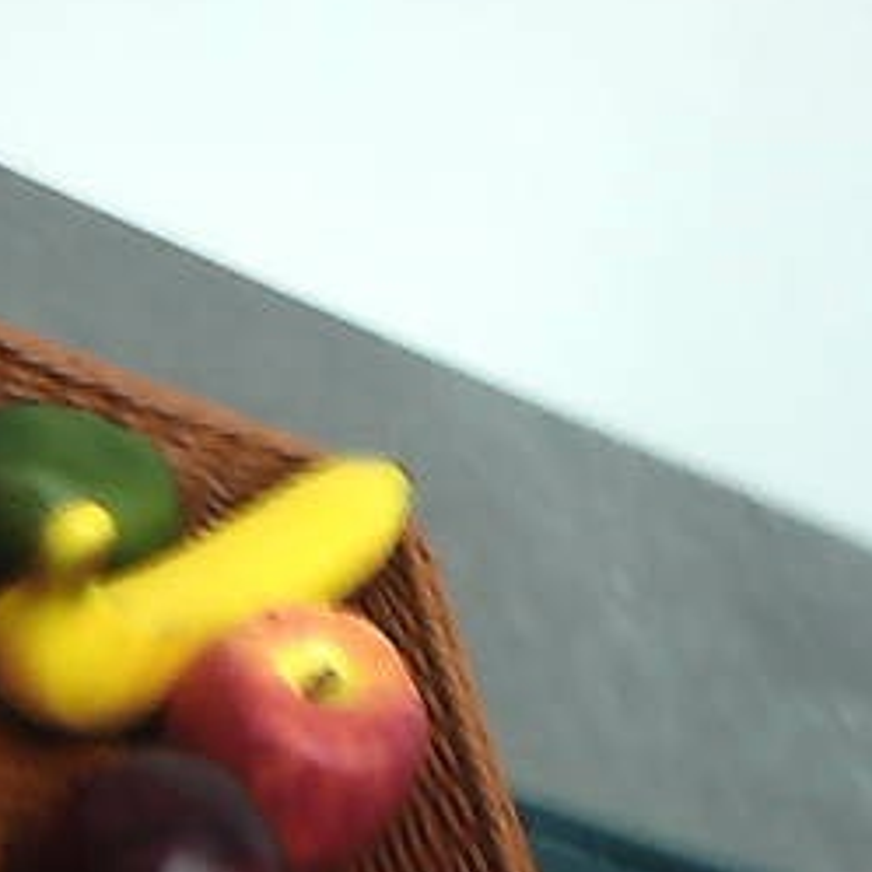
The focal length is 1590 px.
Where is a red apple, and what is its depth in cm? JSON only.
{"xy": [302, 698], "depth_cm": 40.9}
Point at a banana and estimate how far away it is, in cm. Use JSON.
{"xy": [85, 653], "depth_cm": 39.7}
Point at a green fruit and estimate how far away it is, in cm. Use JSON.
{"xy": [8, 464], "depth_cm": 45.8}
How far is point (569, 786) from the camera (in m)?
0.583
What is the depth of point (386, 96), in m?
0.741
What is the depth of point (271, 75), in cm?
72.8
